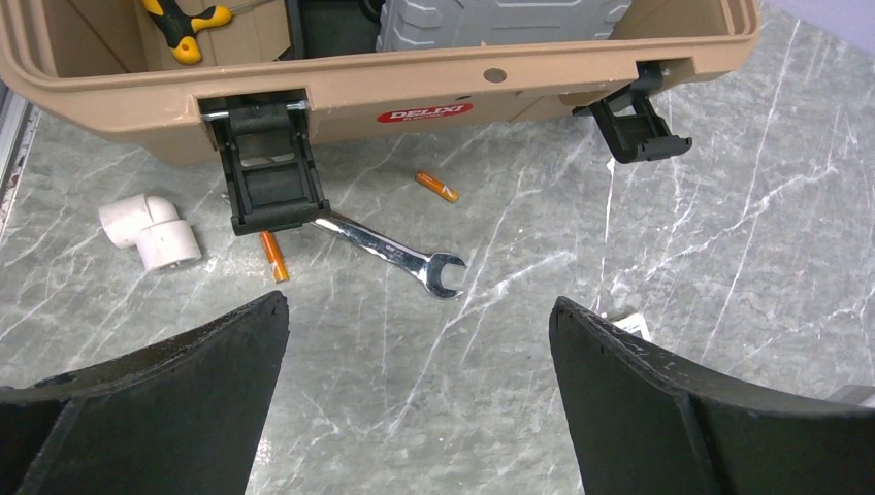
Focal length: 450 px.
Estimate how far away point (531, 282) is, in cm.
44.1
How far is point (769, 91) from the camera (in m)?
0.57
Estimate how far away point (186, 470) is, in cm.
8.9
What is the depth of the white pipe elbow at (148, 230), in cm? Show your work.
Actual size ≈ 5.6 cm
Edge pixels: (136, 195), (161, 267)
Size in pixels = √((161 − 136)² + (267 − 195)²) = 76 px
Distance from the camera = focal length × actual size ÷ size in pixels = 450 × 5.6 ÷ 76 = 33.2 cm
